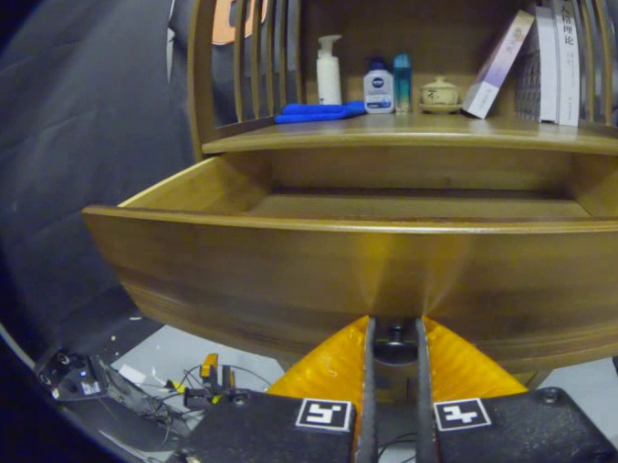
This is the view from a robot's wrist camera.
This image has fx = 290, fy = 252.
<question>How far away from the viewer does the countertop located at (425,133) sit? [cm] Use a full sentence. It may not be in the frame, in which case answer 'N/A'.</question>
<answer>The camera is separated from the countertop located at (425,133) by 24.7 cm.</answer>
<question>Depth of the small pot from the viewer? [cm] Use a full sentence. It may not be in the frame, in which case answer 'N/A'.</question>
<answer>From the lens, the small pot is about 42.4 cm away.</answer>
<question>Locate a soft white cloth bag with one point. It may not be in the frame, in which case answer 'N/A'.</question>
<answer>N/A</answer>
